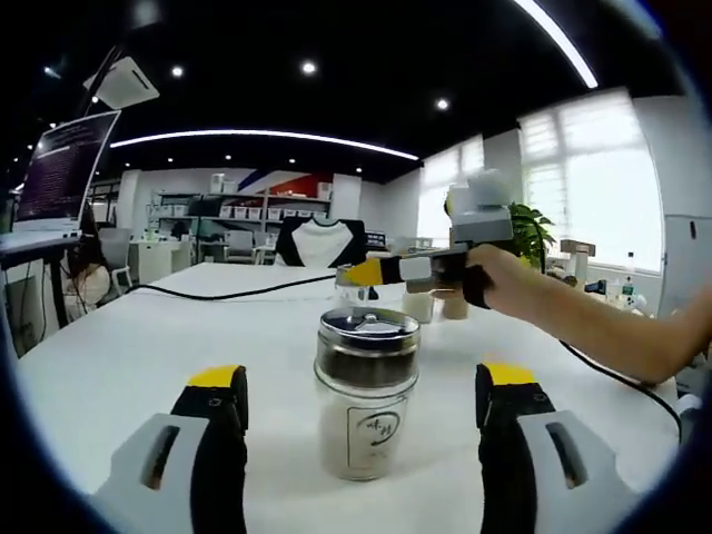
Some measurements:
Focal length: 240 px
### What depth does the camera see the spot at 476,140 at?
2.867 m

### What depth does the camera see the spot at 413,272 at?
0.231 m

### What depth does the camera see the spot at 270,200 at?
4.704 m

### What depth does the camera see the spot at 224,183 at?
4.312 m

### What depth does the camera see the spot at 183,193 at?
3.977 m

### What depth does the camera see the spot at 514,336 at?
0.310 m

